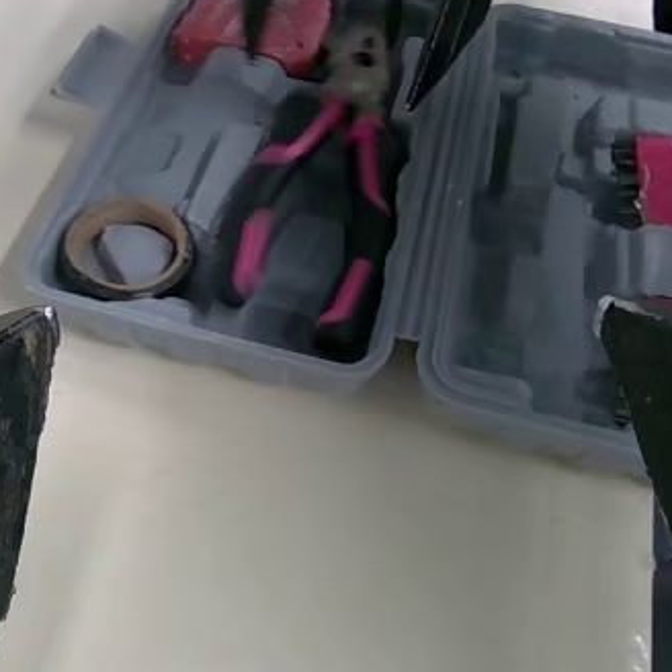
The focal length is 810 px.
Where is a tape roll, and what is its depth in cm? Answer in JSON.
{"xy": [146, 214], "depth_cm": 27.1}
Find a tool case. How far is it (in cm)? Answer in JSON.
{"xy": [511, 238], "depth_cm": 27.2}
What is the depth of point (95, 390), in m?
0.245
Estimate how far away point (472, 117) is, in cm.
30.5
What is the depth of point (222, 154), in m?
0.292
